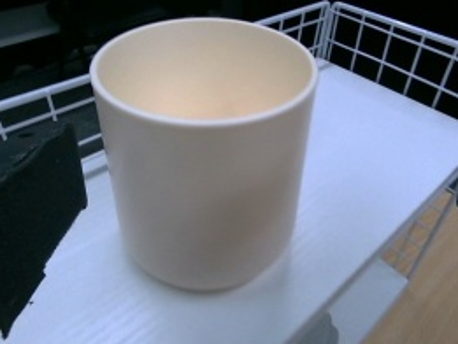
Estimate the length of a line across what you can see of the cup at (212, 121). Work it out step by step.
True size: about 11.6 cm
Edges: (192, 17), (244, 281)
Apparent size = sqrt((244 - 192)^2 + (281 - 17)^2) = 269 px
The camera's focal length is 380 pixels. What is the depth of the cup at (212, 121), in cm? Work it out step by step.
Depth = focal length * true size / apparent size = 380 * 11.6 / 269 = 16.4 cm
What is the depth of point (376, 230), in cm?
19.3
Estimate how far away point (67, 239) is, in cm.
18.1
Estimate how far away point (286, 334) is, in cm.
15.0
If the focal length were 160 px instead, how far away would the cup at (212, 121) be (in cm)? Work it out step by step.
Depth = focal length * true size / apparent size = 160 * 11.6 / 269 = 6.9 cm
